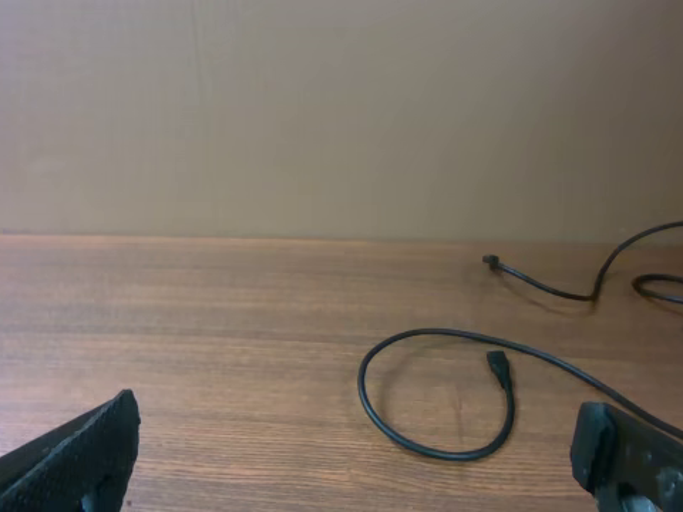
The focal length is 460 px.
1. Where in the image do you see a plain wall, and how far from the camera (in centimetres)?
(339, 114), 56.9 centimeters
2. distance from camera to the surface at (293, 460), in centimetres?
31.2 centimeters
